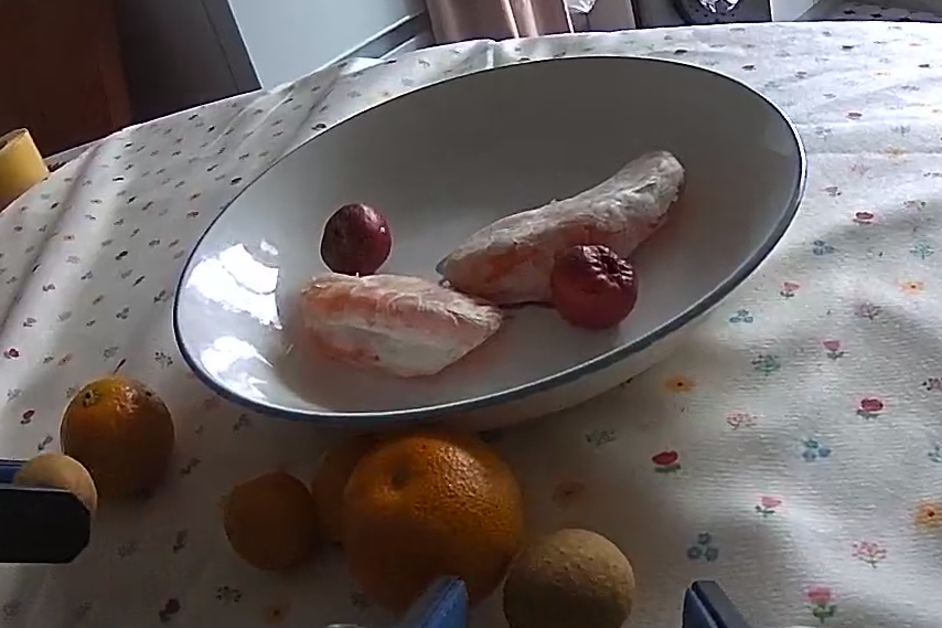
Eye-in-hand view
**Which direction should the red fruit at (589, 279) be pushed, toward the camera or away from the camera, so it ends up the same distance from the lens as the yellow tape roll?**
away from the camera

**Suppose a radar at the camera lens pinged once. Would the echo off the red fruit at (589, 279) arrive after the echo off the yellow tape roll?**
no

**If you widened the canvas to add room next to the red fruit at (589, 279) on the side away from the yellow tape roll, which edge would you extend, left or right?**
right

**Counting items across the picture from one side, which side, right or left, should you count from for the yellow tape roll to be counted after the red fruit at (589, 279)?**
right

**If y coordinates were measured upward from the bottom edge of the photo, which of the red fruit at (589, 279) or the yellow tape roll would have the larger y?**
the yellow tape roll

